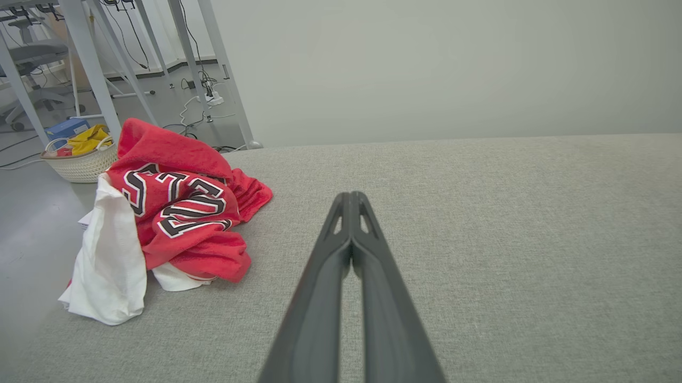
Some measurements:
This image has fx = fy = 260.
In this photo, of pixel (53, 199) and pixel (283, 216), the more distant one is pixel (53, 199).
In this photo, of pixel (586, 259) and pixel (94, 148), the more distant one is pixel (94, 148).
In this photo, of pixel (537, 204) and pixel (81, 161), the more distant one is pixel (81, 161).
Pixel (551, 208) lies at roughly 11.2 inches from the camera.
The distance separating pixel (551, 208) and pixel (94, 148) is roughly 60.2 inches.
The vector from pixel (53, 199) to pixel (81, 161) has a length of 8.7 inches.
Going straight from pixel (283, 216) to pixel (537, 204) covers 11.7 inches.
